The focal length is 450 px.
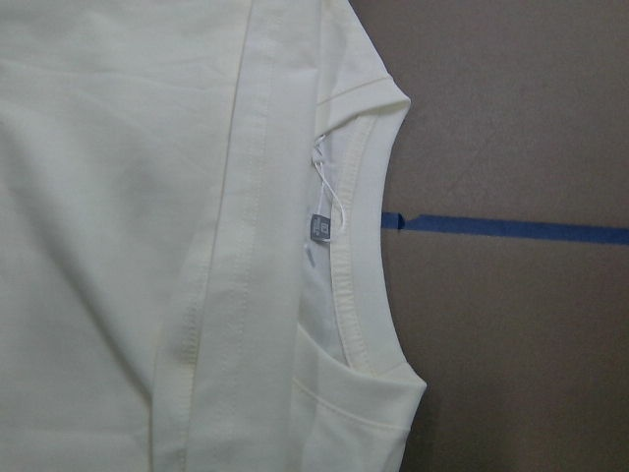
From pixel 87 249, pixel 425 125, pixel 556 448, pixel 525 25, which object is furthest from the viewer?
pixel 525 25

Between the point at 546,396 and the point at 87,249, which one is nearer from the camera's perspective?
the point at 546,396

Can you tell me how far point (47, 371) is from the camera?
0.230 metres

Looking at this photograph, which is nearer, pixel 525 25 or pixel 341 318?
pixel 341 318

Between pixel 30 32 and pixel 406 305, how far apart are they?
12.47 inches

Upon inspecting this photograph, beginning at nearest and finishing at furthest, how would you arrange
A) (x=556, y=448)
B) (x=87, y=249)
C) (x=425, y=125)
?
(x=556, y=448), (x=87, y=249), (x=425, y=125)

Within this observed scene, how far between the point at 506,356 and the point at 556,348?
0.026 meters

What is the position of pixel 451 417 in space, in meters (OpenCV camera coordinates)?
(0.066, 0.089, 0.222)

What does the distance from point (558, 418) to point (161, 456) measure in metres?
0.191

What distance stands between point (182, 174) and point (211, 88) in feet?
0.216

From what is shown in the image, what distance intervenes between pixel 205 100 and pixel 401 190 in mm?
136

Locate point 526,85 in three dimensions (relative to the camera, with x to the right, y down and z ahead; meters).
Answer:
(0.134, -0.095, 0.289)

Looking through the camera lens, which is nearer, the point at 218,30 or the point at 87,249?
the point at 87,249

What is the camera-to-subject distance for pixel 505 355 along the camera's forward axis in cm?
23.1

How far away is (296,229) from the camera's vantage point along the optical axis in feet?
0.818

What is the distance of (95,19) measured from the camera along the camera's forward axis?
322mm

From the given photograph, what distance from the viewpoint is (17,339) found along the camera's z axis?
23.6 cm

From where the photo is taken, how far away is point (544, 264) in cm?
24.7

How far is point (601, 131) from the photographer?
0.275 metres

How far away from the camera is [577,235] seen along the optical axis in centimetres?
25.2

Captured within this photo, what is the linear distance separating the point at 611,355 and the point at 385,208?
0.449 feet

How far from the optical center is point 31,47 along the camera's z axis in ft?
1.029

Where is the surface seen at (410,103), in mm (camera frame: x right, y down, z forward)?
(59, -82, 285)
